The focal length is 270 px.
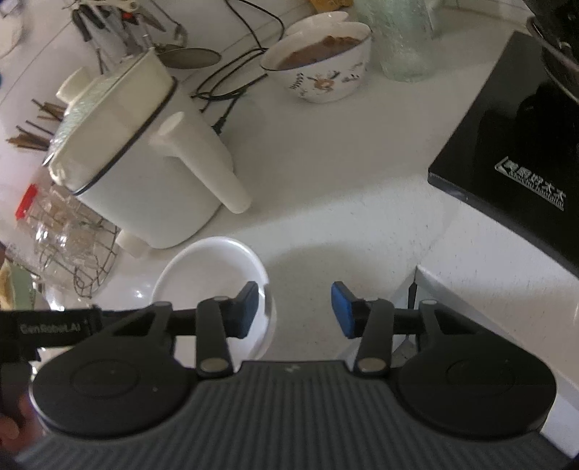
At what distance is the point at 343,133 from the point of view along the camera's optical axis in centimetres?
28.8

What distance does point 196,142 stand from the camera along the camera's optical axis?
7.34 inches

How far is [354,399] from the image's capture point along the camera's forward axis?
44 mm

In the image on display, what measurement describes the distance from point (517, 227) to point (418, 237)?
8.7cm

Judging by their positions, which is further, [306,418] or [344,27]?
[344,27]

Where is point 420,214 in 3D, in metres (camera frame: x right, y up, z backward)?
(0.106, 0.006, -0.204)

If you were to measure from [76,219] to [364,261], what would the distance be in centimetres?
37.6

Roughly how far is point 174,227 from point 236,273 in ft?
0.336

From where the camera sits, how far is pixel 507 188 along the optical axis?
168 mm

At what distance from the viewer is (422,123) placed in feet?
0.831

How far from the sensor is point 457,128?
0.710ft

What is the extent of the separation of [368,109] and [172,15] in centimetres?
49.6

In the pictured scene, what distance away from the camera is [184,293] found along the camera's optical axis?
0.718 ft

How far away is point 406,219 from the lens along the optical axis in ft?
0.680

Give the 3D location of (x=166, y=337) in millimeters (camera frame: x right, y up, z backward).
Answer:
(-38, -35, -69)

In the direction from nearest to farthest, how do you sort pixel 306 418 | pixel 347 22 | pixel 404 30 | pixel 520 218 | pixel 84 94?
pixel 306 418 → pixel 520 218 → pixel 84 94 → pixel 404 30 → pixel 347 22

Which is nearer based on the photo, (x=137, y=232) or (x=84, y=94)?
(x=84, y=94)

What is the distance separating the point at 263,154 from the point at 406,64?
8.87 inches

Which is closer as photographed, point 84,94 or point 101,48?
point 84,94

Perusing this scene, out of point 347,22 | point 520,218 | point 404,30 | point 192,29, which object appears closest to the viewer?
point 520,218

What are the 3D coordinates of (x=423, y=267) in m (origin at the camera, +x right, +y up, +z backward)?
(0.098, -0.034, -0.181)

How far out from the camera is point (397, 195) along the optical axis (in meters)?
0.221

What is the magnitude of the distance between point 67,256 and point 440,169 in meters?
0.463
